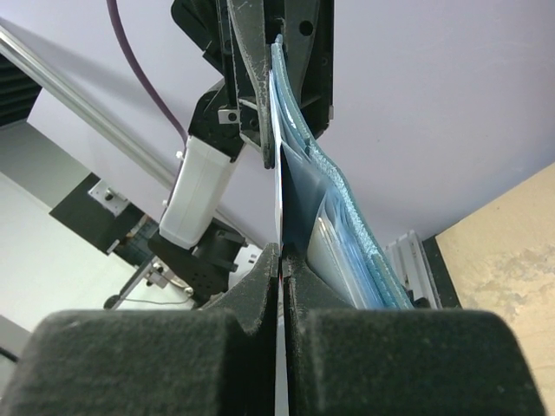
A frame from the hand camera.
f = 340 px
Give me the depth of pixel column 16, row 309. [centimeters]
232.2
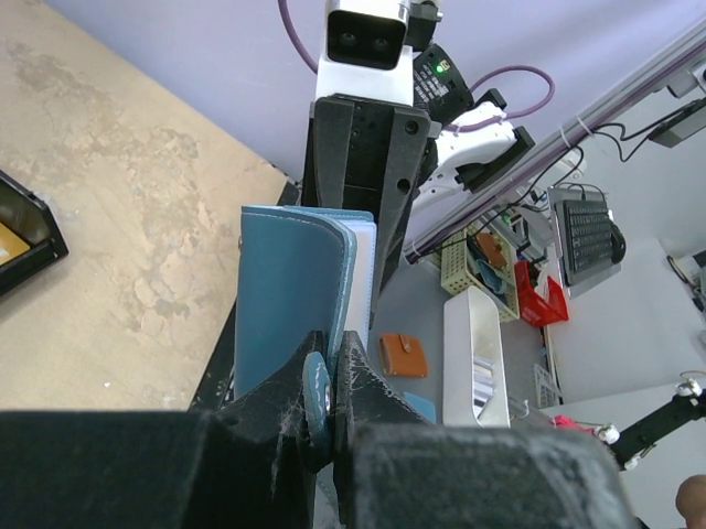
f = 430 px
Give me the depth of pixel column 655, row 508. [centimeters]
186.0
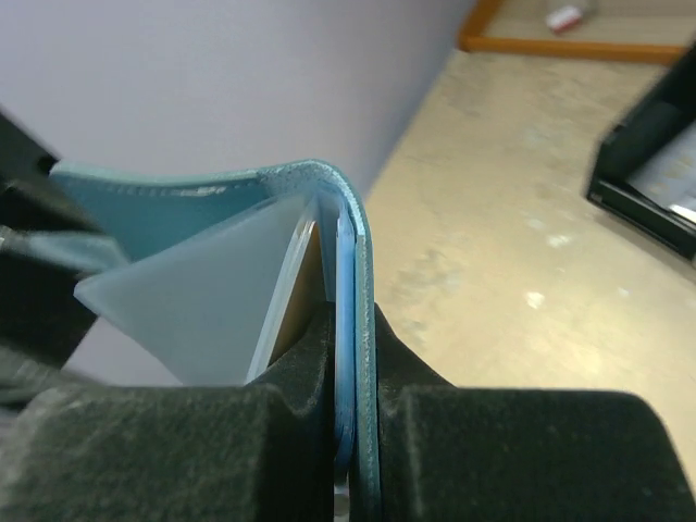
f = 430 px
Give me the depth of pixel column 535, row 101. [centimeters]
54.9
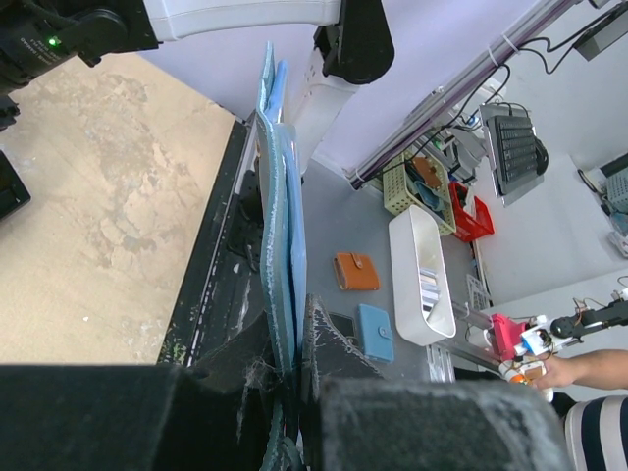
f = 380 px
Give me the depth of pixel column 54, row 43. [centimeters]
34.0
